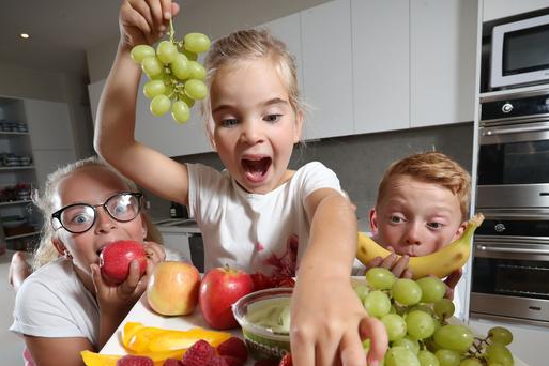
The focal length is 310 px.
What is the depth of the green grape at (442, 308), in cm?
40.6
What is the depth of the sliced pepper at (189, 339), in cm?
45.0
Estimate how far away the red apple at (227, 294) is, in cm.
49.1
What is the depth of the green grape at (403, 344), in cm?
35.2
